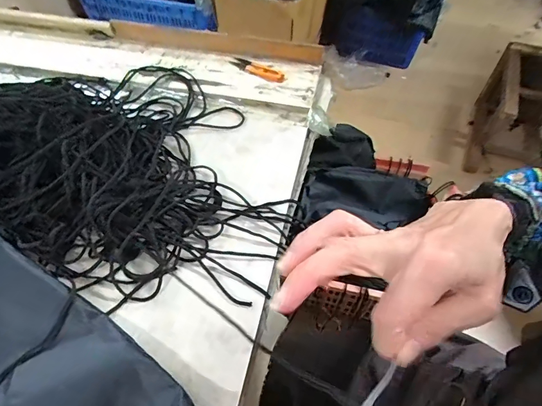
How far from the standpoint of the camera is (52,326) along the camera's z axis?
0.365m

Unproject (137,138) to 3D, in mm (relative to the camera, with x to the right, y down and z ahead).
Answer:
(-179, -87, 498)

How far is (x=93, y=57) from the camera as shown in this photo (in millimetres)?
627

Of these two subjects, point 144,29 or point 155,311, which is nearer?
point 155,311

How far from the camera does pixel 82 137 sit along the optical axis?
0.469 meters

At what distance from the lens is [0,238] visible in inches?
15.83

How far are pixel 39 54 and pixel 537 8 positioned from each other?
2636 millimetres

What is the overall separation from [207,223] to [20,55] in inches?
19.42

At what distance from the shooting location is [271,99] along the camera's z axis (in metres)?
0.564

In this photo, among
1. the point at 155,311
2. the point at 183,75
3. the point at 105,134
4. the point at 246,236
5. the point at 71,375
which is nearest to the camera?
the point at 71,375

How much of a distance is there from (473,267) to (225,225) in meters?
0.283

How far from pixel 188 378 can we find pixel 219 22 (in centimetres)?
137.2

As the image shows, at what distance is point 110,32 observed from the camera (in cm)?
64.5

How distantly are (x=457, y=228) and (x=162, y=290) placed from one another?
0.298m

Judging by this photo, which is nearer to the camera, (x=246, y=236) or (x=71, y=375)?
(x=71, y=375)

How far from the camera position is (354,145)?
0.983 m

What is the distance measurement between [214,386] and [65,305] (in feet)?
0.569

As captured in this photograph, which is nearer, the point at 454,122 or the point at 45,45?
the point at 45,45

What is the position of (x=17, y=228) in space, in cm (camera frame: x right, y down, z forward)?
(-28.4, 2.8, 41.7)

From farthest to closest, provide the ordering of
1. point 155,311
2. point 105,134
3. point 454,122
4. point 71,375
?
point 454,122, point 105,134, point 155,311, point 71,375

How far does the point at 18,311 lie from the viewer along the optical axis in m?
0.369

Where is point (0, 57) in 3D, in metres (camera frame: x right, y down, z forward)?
(-0.465, -0.250, 0.639)

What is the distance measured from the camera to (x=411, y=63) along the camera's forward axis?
5.997 feet
